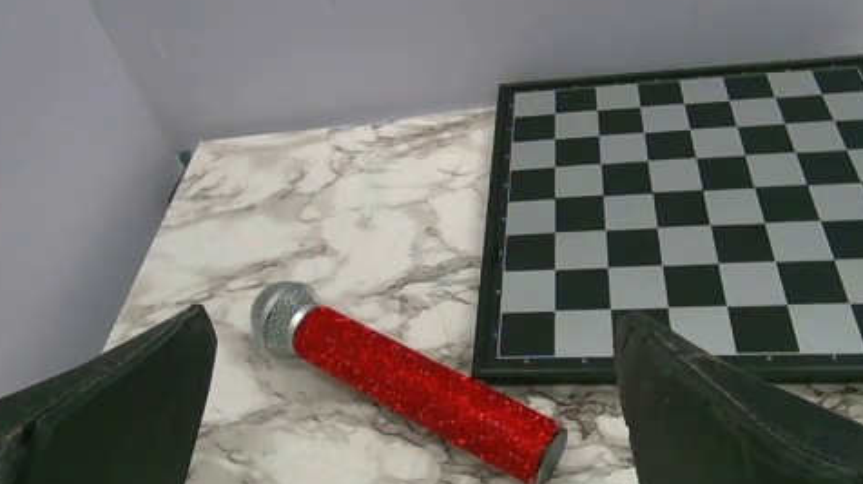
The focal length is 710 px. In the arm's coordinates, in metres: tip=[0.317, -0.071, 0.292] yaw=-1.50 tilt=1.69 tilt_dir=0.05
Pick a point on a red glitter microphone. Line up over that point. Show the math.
Red glitter microphone: at (515, 439)
Where the gripper would land: below the image
Error right in the image ≈ 0.010 m
Error up in the image ≈ 0.114 m
Image right, in the arm's axes = (cos(yaw), sin(yaw)) = (cos(-1.50), sin(-1.50)) = (0.071, -0.997)
Image up, in the arm's axes = (-sin(yaw), cos(yaw)) = (0.997, 0.071)
Move = error right · image right + error up · image up = 0.010 · (0.071, -0.997) + 0.114 · (0.997, 0.071) = (0.114, -0.002) m
New position = tip + move = (0.317, -0.071) + (0.114, -0.002) = (0.431, -0.073) m
Distance to move = √(0.114² + (-0.002)²) = 0.114 m
Already lined up (within 0.02 m)? 0.114 ≥ 0.02, so no
